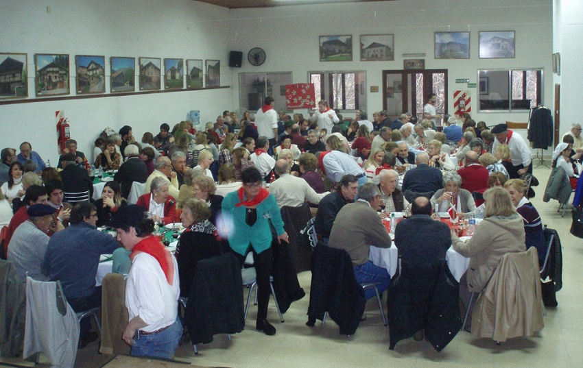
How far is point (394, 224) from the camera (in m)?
5.988
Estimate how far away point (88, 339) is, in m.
5.297
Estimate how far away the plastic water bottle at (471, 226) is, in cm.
578.9
